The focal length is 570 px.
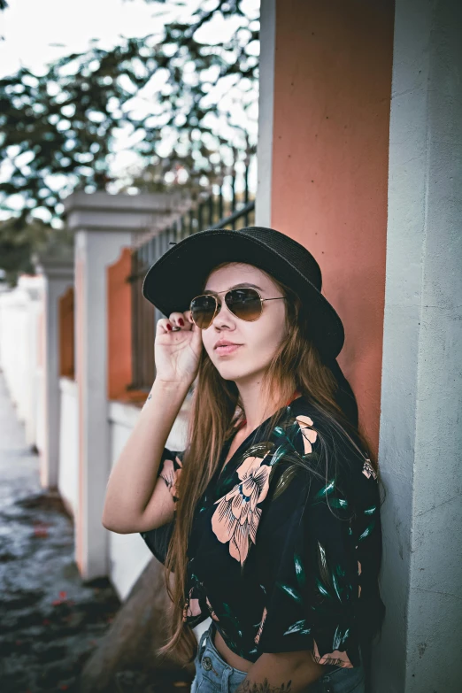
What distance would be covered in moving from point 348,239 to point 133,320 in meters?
3.87

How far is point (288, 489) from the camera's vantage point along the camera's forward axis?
1.43 meters

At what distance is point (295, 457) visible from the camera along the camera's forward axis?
4.85 ft

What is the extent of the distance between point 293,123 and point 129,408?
9.52 ft

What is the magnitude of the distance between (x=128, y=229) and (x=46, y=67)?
154cm

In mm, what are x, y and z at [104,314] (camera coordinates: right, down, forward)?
(-1213, -306, 5488)

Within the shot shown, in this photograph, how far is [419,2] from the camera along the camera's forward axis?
1.51m

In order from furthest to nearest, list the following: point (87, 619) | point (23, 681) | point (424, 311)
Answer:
point (87, 619)
point (23, 681)
point (424, 311)

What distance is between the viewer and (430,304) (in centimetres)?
150

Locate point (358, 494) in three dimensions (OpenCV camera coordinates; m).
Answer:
(0.35, 0.41, 1.57)

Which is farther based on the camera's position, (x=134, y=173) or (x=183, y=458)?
(x=134, y=173)

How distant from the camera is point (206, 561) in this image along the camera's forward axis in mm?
1580

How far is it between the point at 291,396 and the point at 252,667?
75cm

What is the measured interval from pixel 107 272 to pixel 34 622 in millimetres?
3089

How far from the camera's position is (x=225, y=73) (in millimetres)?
4840

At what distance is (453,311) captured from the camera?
59.9 inches

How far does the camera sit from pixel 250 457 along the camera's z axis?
164cm

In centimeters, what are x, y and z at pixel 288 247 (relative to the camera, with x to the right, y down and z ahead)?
(17, -30, 174)

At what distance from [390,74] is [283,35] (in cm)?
92

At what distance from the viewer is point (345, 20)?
2.06 m

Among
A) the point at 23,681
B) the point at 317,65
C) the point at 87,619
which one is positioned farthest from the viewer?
the point at 87,619

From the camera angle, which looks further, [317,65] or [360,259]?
[317,65]
